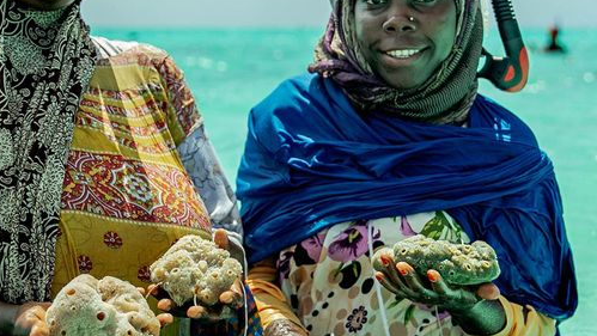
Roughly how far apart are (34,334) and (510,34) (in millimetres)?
2127

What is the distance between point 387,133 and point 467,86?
32 cm

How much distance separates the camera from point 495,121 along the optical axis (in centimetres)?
340

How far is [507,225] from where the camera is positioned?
3.27 metres

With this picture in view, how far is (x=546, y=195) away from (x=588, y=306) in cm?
288

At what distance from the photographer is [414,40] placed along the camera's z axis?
314cm

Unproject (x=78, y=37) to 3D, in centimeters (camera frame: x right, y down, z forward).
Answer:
(-64, -38, 285)

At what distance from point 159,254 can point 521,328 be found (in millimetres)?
1208

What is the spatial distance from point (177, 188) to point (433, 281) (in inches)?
30.9

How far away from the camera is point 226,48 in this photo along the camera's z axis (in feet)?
209

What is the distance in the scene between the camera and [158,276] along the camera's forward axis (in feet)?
8.25

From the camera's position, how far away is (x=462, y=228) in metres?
3.23

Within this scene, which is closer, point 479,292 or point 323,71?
point 479,292

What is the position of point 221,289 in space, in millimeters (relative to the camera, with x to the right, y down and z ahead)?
(-193, 305, 2503)

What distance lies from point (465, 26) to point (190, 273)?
4.46ft

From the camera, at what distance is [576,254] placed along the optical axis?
7404 mm

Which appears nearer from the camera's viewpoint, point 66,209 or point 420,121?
point 66,209

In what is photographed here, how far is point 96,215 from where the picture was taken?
2714 millimetres

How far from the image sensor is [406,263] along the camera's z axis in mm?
2686

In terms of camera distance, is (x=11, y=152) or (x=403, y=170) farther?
(x=403, y=170)

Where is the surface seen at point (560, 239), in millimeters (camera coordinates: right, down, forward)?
(875, 238, 3396)
